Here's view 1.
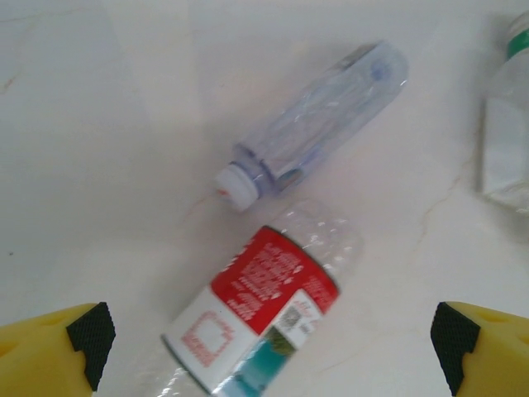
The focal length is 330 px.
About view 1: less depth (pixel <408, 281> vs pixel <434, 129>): Pixel <408, 281>
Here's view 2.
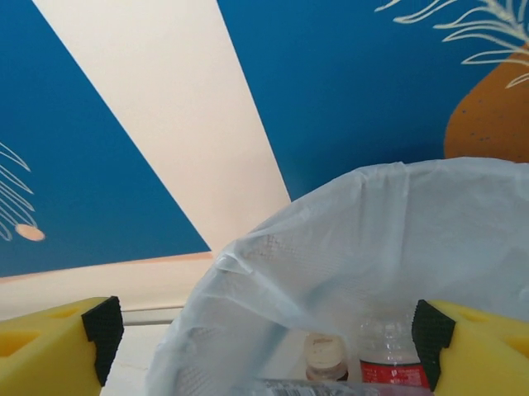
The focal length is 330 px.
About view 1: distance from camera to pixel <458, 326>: 8.2 centimetres
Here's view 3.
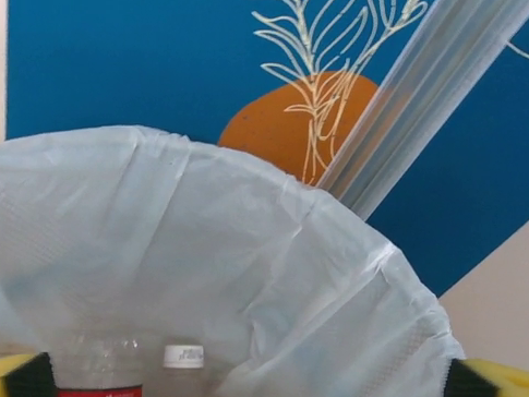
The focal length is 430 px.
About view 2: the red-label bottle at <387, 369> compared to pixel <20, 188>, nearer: The red-label bottle at <387, 369>
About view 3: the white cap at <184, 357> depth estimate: 31.6 centimetres
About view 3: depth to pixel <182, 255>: 27.4 centimetres
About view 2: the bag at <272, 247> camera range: 21.4 centimetres
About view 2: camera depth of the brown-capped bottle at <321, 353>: 27.3 centimetres
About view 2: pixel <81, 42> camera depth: 23.8 centimetres
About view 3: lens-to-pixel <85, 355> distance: 28.1 centimetres
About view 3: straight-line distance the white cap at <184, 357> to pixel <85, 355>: 7.2 centimetres
